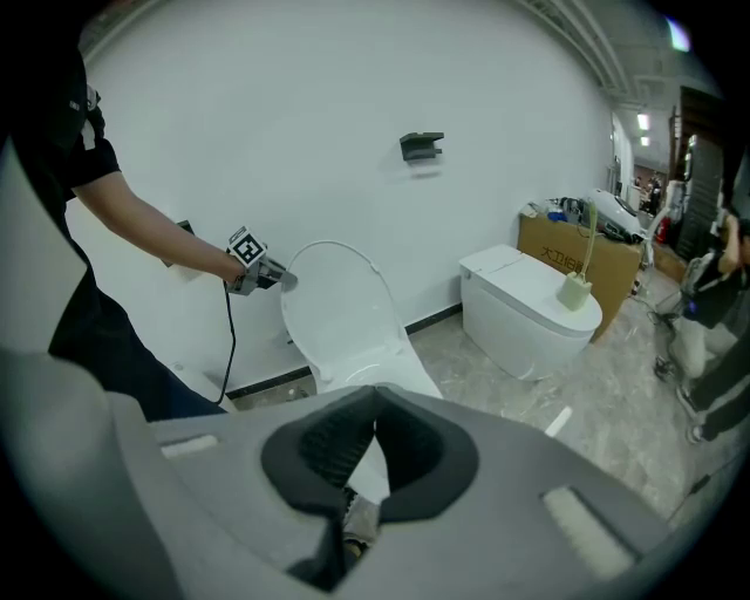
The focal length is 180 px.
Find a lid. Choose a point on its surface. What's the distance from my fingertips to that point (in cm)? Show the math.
Where the fingertips would meet: at (364, 381), depth: about 10.7 cm
Lid: at (333, 309), depth: about 57.9 cm
Ahead = object depth - fingertip depth = 57.9 - 10.7 = 47.2 cm
Right of the fingertips: about -13.1 cm
Down from the fingertips: about -1.5 cm
Distance = sqrt(ahead^2 + right^2 + down^2) = sqrt(47.2^2 + (-13.1)^2 + (-1.5)^2) = 49.0 cm
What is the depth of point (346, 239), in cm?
77.7
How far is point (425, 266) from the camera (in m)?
0.983
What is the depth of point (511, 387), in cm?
74.0
